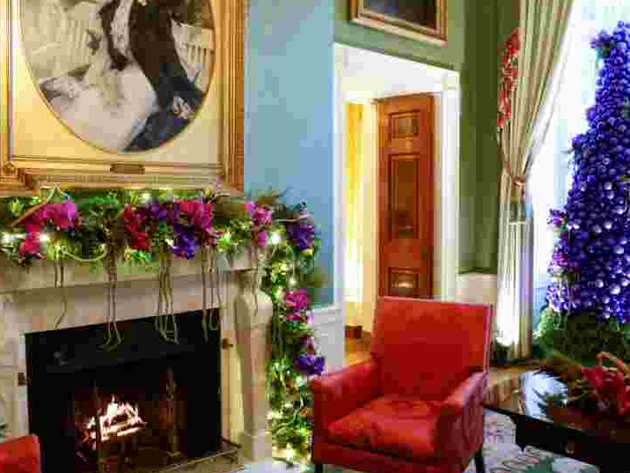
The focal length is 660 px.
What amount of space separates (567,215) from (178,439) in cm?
351

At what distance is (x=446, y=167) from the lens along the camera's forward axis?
5822mm

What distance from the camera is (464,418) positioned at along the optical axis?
2.98 meters

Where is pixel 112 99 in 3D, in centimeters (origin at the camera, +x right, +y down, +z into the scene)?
(-97, -65, 309)

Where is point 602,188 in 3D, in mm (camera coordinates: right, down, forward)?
(2151, -357, 5038)

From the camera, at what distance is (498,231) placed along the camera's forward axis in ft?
19.4

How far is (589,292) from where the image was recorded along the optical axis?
515cm

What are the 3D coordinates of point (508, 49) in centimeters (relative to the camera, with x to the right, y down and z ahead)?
(166, -161, 575)

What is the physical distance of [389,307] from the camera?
12.0ft

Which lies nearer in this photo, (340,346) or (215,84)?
(215,84)

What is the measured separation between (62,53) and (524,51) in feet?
13.4

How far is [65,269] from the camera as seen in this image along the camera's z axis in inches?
110

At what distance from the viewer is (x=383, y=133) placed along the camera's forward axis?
6367mm

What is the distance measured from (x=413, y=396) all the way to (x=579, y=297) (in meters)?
2.36

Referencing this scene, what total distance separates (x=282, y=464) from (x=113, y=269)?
1.48m

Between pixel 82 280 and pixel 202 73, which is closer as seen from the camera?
pixel 82 280

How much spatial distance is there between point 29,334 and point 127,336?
48 centimetres

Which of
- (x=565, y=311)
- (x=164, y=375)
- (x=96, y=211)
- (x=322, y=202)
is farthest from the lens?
(x=565, y=311)

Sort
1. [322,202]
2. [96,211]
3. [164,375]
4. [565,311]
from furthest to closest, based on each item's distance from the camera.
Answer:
[565,311] → [322,202] → [164,375] → [96,211]

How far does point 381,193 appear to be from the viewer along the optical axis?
6.41m

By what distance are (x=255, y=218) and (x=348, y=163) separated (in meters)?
3.61

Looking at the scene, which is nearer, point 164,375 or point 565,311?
point 164,375

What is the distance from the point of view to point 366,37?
4.87m
